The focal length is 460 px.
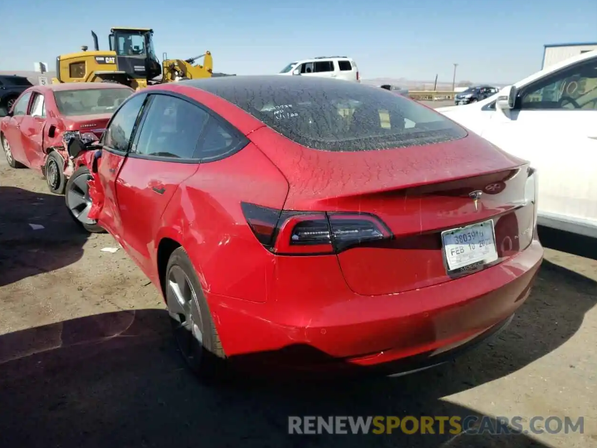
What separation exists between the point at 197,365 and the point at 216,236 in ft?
2.79

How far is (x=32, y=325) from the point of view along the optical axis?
3230 millimetres

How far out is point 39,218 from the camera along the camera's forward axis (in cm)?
581

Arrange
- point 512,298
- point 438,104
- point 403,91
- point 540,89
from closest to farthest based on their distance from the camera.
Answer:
point 512,298 < point 540,89 < point 403,91 < point 438,104

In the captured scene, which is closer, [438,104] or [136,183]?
[136,183]

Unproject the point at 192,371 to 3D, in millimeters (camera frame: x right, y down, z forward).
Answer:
(-595, 828, 2598)

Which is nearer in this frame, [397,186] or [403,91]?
[397,186]

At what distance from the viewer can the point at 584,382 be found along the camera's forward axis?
2582mm

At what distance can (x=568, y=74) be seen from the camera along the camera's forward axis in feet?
13.6

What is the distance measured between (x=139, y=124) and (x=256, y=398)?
211cm

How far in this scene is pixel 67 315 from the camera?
3.37 metres

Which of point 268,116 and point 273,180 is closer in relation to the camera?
point 273,180

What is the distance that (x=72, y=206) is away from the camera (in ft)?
16.9

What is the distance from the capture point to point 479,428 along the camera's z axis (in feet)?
7.36

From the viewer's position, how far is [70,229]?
5385 mm

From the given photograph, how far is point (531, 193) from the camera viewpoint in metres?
2.46

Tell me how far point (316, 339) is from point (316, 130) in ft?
3.40

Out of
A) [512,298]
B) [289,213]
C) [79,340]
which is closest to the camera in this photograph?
[289,213]

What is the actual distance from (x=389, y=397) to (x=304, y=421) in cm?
49

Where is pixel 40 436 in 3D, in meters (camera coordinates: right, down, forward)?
(-1.24, 1.02, 2.20)

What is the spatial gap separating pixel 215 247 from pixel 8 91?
24534mm

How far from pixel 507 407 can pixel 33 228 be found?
5.21m

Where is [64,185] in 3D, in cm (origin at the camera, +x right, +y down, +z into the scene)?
(-326, -54, 641)
